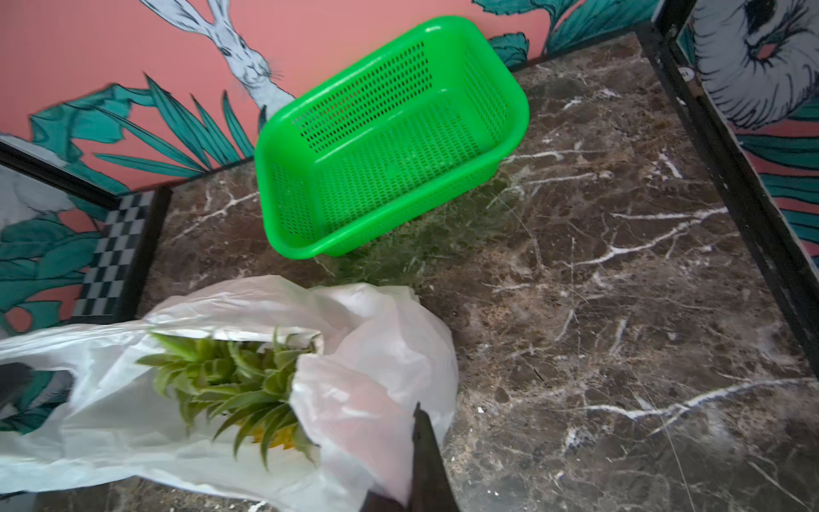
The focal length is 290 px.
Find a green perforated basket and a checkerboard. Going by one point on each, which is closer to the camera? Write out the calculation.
Green perforated basket: at (408, 129), depth ≈ 51.0 cm
Checkerboard: at (115, 251), depth ≈ 59.9 cm
Compare the depths: 51.0 < 59.9
Closer: green perforated basket
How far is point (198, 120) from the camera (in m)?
0.562
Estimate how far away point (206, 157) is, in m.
0.640
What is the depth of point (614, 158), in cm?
39.6
